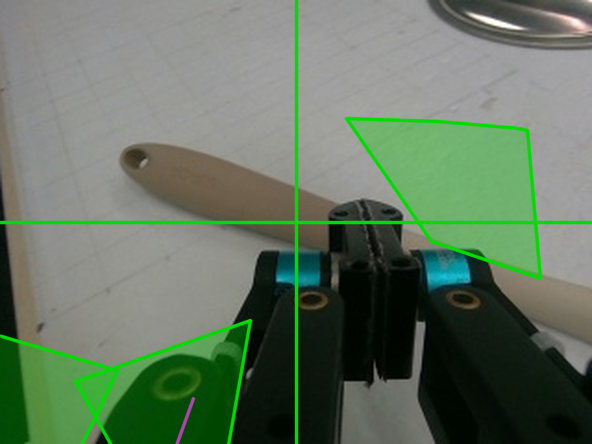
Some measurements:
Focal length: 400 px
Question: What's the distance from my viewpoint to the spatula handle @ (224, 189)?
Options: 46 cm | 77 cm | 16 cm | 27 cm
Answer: 16 cm

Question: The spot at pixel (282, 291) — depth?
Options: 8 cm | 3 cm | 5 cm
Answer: 8 cm

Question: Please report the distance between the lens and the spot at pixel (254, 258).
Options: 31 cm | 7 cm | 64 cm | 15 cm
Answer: 15 cm

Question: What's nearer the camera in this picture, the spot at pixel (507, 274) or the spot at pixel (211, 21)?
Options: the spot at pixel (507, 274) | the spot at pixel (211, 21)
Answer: the spot at pixel (507, 274)

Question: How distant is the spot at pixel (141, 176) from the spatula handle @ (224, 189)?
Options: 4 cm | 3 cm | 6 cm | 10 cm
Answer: 4 cm

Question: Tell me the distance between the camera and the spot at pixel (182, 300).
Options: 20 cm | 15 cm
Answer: 15 cm

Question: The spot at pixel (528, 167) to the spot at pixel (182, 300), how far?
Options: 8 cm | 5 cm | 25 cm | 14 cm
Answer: 14 cm

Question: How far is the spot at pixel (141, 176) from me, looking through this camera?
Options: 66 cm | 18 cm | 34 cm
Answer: 18 cm

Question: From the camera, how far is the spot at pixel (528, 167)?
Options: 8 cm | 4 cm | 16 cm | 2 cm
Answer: 16 cm

